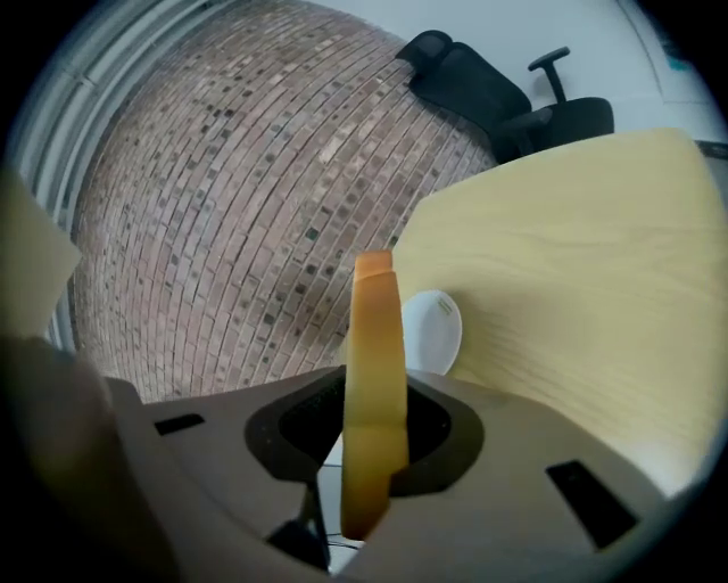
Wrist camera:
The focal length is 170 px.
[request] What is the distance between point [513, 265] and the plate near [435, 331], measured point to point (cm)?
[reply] 13.4 cm
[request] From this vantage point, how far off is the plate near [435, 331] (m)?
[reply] Roughly 0.229 m from the viewpoint.
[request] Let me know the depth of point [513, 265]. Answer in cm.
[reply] Roughly 16.9 cm from the viewpoint.
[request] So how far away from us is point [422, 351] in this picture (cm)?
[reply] Close to 23.3 cm.
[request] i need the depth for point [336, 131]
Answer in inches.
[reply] Around 21.3 in.
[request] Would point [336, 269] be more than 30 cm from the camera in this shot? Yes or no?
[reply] yes
